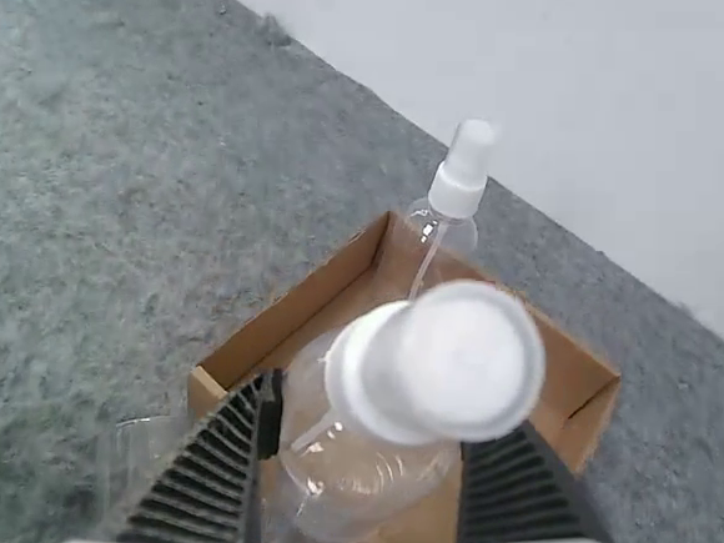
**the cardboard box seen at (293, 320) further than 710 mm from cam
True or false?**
False.

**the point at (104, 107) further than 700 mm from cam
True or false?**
False.

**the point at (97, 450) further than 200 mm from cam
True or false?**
True.

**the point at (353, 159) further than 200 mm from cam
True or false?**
True.

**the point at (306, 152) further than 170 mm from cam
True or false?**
True.

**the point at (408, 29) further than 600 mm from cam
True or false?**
False.

